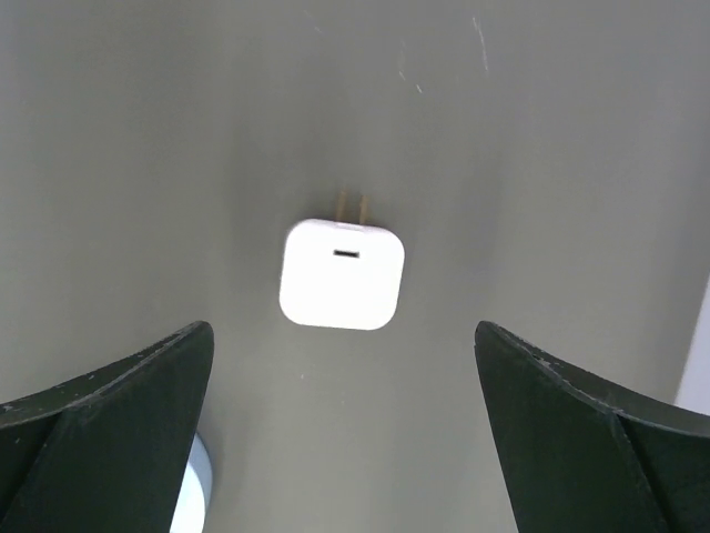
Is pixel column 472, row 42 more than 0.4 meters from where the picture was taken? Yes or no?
No

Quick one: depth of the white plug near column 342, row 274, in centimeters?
Around 24.0 centimeters

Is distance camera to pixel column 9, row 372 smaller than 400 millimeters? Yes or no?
Yes

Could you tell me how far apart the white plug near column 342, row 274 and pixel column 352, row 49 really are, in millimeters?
Around 123 millimeters

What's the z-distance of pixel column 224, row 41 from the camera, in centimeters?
Around 22.1 centimeters

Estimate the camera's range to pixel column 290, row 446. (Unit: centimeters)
Around 26.7 centimeters

